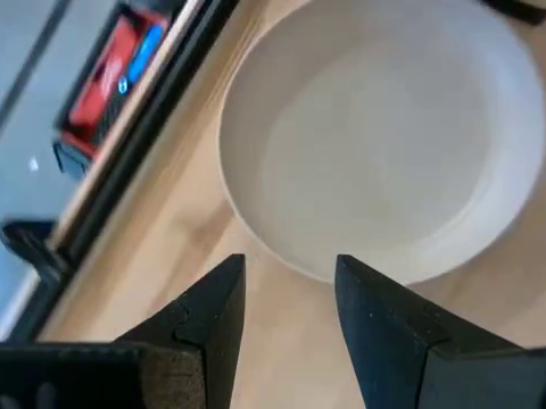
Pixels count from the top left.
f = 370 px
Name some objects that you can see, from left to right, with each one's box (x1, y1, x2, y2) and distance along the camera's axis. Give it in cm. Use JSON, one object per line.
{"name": "red object", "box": [69, 17, 143, 133], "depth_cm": 88.6}
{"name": "blue pen", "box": [126, 25, 164, 84], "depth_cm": 87.4}

